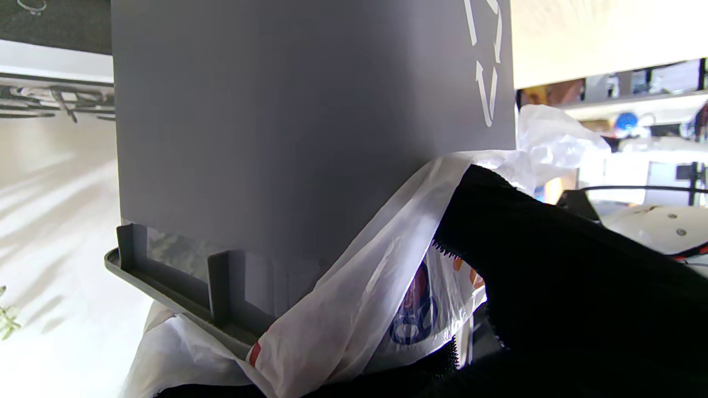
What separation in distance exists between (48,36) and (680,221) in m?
0.65

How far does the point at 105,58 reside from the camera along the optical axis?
13.15 inches

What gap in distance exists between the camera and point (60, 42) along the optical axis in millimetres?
306

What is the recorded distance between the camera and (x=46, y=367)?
280 millimetres

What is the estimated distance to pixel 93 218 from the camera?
31.6 centimetres

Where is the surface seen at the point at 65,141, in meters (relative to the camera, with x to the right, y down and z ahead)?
(-0.284, -0.061, 0.304)

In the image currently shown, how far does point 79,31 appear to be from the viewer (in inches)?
12.59

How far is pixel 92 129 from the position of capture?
32.1 cm

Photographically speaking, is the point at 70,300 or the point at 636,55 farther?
the point at 636,55

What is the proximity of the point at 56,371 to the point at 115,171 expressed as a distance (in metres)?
0.20

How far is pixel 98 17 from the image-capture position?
0.33 metres

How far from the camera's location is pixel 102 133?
327 mm

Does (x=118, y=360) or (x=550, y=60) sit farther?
(x=550, y=60)

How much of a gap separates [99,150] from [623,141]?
2398mm

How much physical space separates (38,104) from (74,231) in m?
0.13

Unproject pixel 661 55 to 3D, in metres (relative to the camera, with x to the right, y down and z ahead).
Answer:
(0.646, -0.296, 0.600)

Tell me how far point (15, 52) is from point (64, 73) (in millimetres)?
38

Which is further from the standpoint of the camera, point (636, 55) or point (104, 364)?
point (636, 55)

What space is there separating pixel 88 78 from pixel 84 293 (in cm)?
22.8

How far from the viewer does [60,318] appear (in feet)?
0.95

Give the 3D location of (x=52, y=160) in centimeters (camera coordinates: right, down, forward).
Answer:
(-29.0, -4.1, 29.6)
